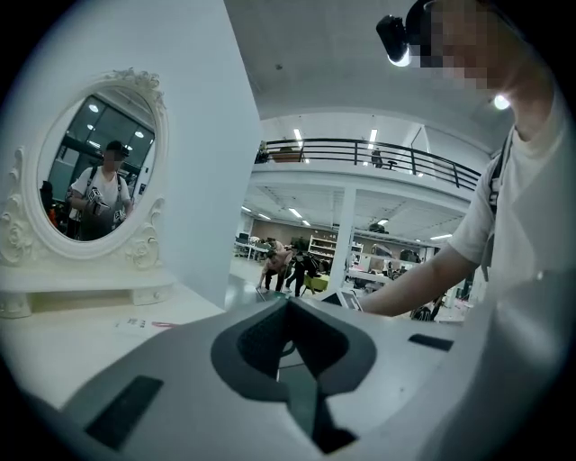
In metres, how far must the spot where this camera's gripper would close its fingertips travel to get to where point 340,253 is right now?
2.524

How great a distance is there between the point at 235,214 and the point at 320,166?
2379mm

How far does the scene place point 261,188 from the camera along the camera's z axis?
3.948 metres

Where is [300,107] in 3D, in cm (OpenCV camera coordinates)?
(40.6, -361.5, 317.0)

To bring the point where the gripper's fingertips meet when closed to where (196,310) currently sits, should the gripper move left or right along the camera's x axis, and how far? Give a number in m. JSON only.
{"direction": "left", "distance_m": 0.367}

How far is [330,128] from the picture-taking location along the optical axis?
154.61 inches

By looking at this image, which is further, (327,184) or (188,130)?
(327,184)

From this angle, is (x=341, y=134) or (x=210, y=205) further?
(x=341, y=134)

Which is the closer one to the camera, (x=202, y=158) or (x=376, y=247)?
(x=202, y=158)

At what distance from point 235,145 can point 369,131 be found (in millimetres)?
5133

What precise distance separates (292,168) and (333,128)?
2.817 meters

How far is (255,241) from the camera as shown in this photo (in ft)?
17.686

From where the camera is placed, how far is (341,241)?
242.5 cm

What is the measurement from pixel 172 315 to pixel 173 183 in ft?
1.788

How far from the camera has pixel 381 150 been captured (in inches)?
105.46

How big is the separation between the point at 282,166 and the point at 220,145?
2.463 meters

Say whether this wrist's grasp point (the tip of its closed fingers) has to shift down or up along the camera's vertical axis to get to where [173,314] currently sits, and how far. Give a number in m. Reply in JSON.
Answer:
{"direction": "down", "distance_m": 0.248}

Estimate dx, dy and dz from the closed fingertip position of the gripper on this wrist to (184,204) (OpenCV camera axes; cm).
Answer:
(-50.9, -18.3, 46.8)

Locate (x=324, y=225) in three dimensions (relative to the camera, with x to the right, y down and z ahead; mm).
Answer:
(1530, -215, 5342)

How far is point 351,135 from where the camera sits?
392.1 cm

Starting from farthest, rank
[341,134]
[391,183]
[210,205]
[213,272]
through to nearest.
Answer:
1. [341,134]
2. [391,183]
3. [213,272]
4. [210,205]

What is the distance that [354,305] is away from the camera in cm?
17.1

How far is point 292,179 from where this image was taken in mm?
2923

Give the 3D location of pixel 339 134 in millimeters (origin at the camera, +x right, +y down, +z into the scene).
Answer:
(1879, -3393, 4026)

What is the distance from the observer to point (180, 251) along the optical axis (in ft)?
1.926

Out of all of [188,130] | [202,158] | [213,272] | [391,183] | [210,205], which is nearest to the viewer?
[188,130]

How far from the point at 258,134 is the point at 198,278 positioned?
1222 millimetres
